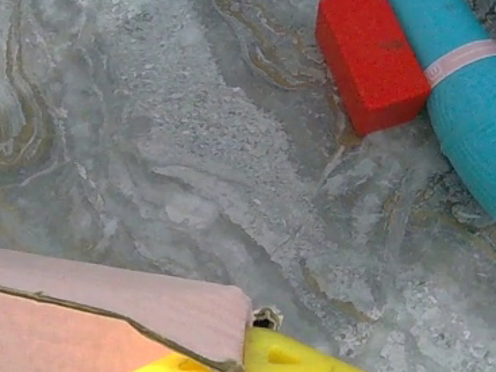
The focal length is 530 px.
Input: Would a gripper entering from the left border of the photo reach the teal tube located at x=435, y=26 sooner than one entering from the right border?
Output: No
Input: In an image editor, if I drag the teal tube located at x=435, y=26 horizontally until it overlaps the gripper, which direction, left or right, do I drag?
Output: Left
